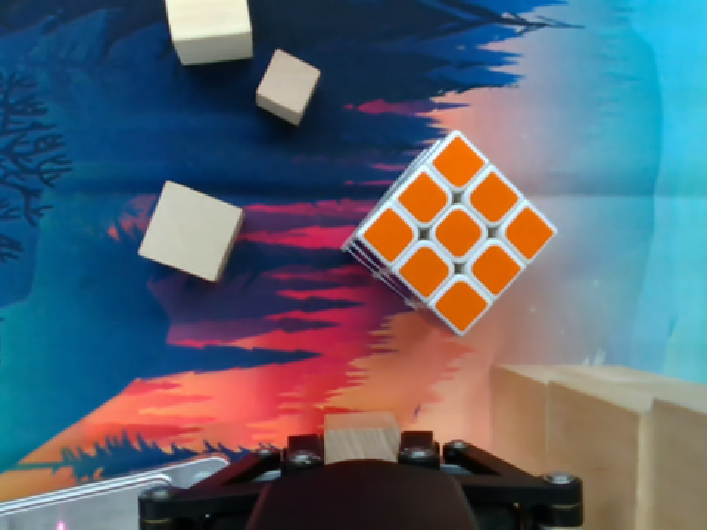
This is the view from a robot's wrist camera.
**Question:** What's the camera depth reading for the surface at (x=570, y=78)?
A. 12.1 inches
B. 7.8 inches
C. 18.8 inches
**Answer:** A. 12.1 inches

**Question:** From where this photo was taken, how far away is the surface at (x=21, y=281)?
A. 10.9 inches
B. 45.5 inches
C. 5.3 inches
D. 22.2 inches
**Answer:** A. 10.9 inches

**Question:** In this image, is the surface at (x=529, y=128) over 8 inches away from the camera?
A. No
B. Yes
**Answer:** B. Yes

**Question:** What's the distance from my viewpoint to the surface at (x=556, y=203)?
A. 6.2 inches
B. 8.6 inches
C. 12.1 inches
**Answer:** C. 12.1 inches

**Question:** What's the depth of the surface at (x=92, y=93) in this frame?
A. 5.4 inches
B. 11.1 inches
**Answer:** B. 11.1 inches

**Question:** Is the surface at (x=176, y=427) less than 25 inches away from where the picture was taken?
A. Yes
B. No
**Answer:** A. Yes

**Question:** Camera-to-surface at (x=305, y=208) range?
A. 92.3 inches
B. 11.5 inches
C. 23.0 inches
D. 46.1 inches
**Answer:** B. 11.5 inches

